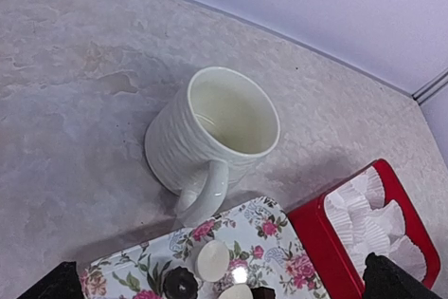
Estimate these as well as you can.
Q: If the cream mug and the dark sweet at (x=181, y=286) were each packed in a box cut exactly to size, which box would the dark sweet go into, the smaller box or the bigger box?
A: the smaller box
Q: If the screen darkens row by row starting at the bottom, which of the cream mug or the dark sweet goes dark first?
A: the dark sweet
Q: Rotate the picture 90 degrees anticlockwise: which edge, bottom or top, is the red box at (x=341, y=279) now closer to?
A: top
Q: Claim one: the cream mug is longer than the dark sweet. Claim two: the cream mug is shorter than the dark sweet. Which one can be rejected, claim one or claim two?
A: claim two
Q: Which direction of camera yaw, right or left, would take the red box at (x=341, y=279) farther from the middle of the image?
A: left
